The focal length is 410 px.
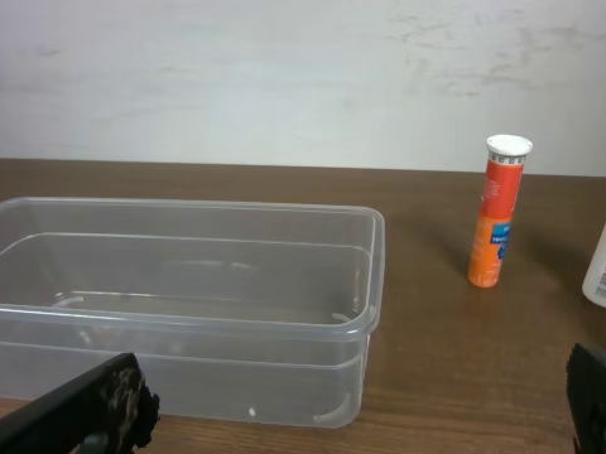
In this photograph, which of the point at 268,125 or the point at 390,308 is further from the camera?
the point at 268,125

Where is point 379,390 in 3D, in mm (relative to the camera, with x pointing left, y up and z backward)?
(-54, -116, -286)

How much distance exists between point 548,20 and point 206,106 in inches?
18.93

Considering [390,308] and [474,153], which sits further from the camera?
[474,153]

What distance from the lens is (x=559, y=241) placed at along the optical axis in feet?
1.38

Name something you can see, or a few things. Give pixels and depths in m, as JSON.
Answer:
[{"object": "orange tube", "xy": [495, 212], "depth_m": 0.328}]

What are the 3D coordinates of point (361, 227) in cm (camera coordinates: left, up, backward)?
(-4.5, -0.1, -31.0)

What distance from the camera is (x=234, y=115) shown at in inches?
24.84

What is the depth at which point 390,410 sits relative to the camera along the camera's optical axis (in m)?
0.27

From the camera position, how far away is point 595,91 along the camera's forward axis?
50.5cm

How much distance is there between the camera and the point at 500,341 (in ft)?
1.02

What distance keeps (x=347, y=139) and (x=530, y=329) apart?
0.38 m

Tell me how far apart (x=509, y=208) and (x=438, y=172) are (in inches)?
11.01

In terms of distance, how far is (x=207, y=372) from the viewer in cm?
24.5

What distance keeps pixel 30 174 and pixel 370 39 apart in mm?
567

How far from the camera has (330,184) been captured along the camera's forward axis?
580 mm

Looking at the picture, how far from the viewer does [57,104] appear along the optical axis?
2.247 ft

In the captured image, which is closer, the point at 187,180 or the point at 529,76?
the point at 529,76
